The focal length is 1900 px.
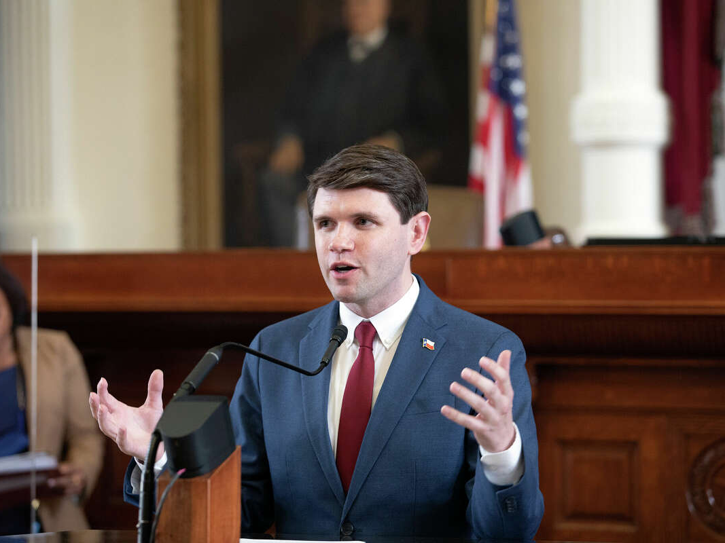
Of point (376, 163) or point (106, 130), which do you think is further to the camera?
point (106, 130)

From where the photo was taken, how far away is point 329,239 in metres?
3.99

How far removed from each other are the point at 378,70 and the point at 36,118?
2698mm

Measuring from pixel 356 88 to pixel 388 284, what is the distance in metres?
11.0

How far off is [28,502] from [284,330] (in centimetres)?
229

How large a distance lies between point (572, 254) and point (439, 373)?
6.84ft

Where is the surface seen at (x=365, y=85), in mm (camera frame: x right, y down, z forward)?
(21, -1472, 14969)

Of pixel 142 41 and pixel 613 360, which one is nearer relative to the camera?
pixel 613 360

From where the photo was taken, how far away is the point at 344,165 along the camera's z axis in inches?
156

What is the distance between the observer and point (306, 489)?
13.4ft

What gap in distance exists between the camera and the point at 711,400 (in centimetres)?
608

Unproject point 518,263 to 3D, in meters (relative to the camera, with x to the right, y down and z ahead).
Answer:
(0.52, -0.03, 6.26)

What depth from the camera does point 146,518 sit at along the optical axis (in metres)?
3.01

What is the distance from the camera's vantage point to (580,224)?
45.5 feet

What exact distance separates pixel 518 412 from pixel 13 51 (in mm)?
11237

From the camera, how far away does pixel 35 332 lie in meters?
6.72

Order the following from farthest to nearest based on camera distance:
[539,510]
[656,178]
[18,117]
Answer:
1. [18,117]
2. [656,178]
3. [539,510]

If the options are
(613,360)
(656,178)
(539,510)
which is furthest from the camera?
(656,178)

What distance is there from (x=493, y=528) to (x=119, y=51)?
40.9ft

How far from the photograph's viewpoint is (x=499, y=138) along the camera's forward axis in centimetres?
1284

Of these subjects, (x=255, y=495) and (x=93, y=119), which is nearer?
(x=255, y=495)

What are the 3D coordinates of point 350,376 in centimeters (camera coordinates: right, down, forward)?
(-3, 23, 414)

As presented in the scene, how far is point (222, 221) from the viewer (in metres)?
15.7
